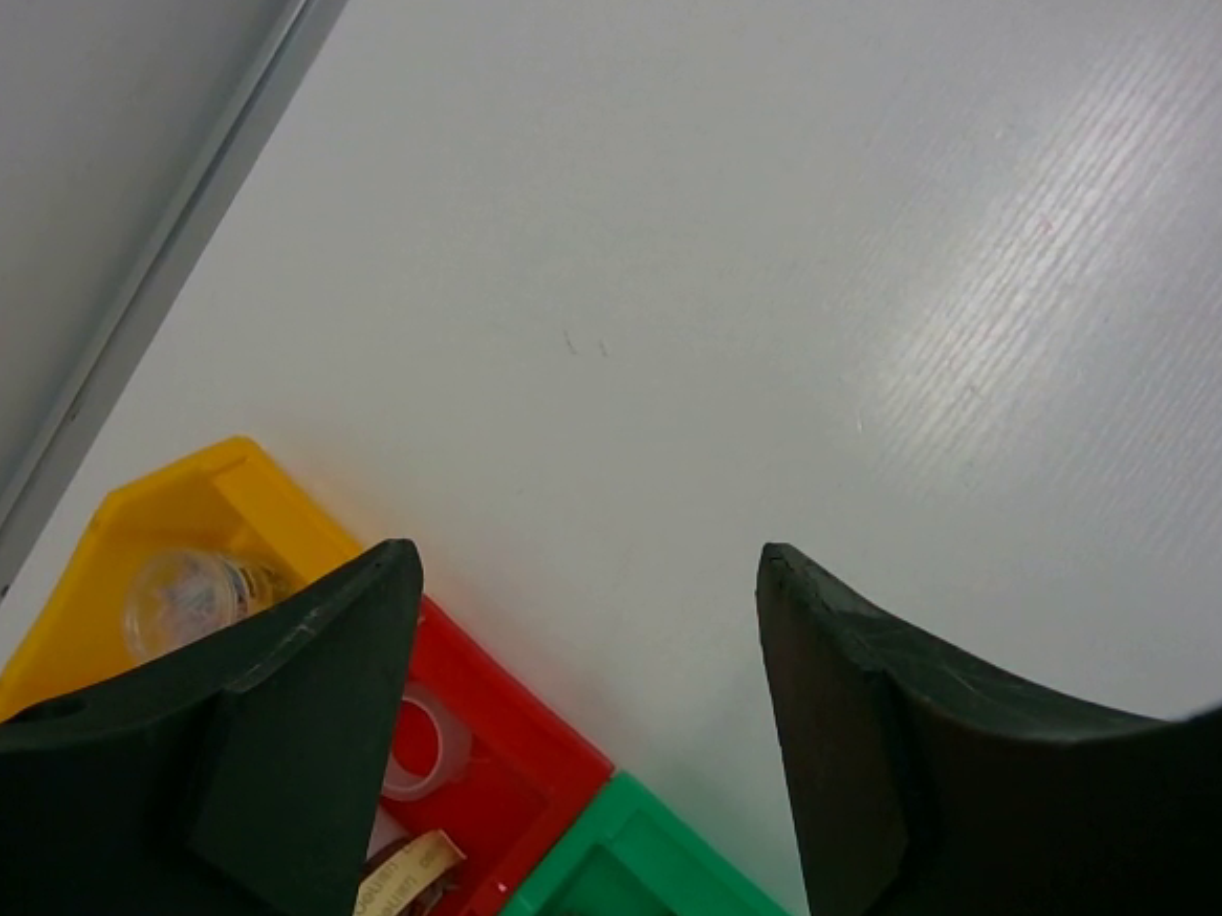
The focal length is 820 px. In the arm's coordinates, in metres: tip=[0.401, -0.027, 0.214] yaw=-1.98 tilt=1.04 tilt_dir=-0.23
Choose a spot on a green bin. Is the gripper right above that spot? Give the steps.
Green bin: at (673, 889)
Where the gripper would land: (752, 566)
Gap right in the image ≈ -0.028 m
Gap up in the image ≈ -0.120 m
Image right, in the arm's axes = (cos(yaw), sin(yaw)) = (cos(-1.98), sin(-1.98)) = (-0.398, -0.917)
Image up, in the arm's axes = (-sin(yaw), cos(yaw)) = (0.917, -0.398)
Move = gap right × image right + gap up × image up = -0.028 × (-0.398, -0.917) + (-0.120) × (0.917, -0.398) = (-0.099, 0.073) m
Goal = tip + move = (0.401, -0.027) + (-0.099, 0.073) = (0.302, 0.046) m
Distance to move = √((-0.099)² + 0.073²) = 0.123 m
Lined up (within 0.02 m)? 0.123 ≥ 0.02, so no
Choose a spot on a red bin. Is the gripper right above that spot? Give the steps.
Red bin: at (537, 749)
Where the gripper would land: (752, 566)
Gap right in the image ≈ -0.081 m
Gap up in the image ≈ -0.071 m
Image right, in the arm's axes = (cos(yaw), sin(yaw)) = (cos(-1.98), sin(-1.98)) = (-0.398, -0.917)
Image up, in the arm's axes = (-sin(yaw), cos(yaw)) = (0.917, -0.398)
Move = gap right × image right + gap up × image up = -0.081 × (-0.398, -0.917) + (-0.071) × (0.917, -0.398) = (-0.033, 0.103) m
Goal = tip + move = (0.401, -0.027) + (-0.033, 0.103) = (0.368, 0.076) m
Distance to move = √((-0.033)² + 0.103²) = 0.108 m
Lined up (within 0.02 m)? 0.108 ≥ 0.02, so no
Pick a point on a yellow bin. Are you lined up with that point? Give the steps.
Yellow bin: at (170, 518)
Where the gripper would land: (752, 566)
Gap right in the image ≈ -0.259 m
Gap up in the image ≈ 0.024 m
Image right, in the arm's axes = (cos(yaw), sin(yaw)) = (cos(-1.98), sin(-1.98)) = (-0.398, -0.917)
Image up, in the arm's axes = (-sin(yaw), cos(yaw)) = (0.917, -0.398)
Move = gap right × image right + gap up × image up = -0.259 × (-0.398, -0.917) + 0.024 × (0.917, -0.398) = (0.125, 0.228) m
Goal = tip + move = (0.401, -0.027) + (0.125, 0.228) = (0.526, 0.201) m
Distance to move = √(0.125² + 0.228²) = 0.260 m
Lined up (within 0.02 m)? 0.260 ≥ 0.02, so no
